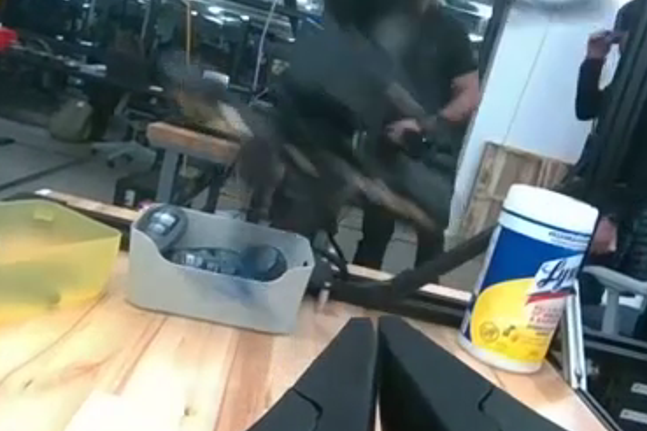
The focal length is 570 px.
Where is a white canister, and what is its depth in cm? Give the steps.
Pixel: (530, 277)
Opposite edges: (497, 367), (556, 193)
Size in pixels = sqrt((556 - 497)^2 + (367 - 193)^2) = 184 px
Physical size: about 22.0 cm
Depth = focal length * physical size / size in pixels = 570 * 22.0 / 184 = 68.2 cm
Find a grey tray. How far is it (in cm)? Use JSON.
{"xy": [223, 272], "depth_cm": 64.3}
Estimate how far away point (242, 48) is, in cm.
393.5
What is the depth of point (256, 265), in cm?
65.5
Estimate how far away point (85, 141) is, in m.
4.138
